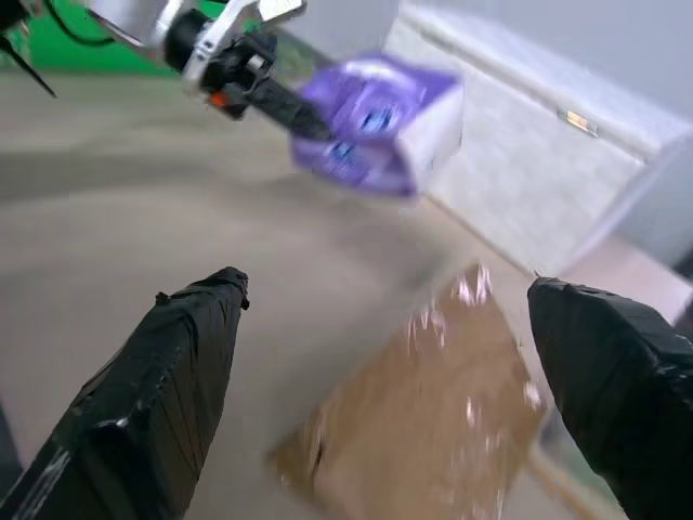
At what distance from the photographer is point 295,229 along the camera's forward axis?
0.349m

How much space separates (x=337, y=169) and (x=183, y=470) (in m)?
0.264

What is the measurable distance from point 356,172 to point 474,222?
0.201 meters

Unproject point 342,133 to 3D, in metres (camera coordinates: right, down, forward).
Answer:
(0.001, -0.086, 0.290)

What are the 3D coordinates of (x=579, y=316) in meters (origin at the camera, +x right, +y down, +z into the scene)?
(0.044, 0.011, 0.078)

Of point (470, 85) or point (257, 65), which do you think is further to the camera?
point (470, 85)

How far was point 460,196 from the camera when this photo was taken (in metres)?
0.459

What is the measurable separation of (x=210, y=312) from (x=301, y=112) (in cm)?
23.8

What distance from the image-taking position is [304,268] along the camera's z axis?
31.6 cm

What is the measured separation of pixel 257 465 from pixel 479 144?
1.193 feet

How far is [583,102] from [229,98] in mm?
298

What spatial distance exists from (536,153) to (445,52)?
5.34 inches

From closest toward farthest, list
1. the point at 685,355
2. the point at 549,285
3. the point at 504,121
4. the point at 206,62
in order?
the point at 685,355 → the point at 549,285 → the point at 206,62 → the point at 504,121

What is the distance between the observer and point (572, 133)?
374 millimetres

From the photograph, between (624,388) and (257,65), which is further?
(257,65)

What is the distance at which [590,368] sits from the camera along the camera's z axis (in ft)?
0.246

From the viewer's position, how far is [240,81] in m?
0.290

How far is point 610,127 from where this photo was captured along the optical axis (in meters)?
0.354

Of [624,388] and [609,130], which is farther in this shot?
[609,130]

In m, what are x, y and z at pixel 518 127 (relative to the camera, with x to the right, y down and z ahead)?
(0.167, -0.125, 0.400)

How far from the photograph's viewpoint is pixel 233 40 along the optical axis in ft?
0.913

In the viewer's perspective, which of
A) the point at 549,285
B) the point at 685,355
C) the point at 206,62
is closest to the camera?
the point at 685,355

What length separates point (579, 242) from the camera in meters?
0.398
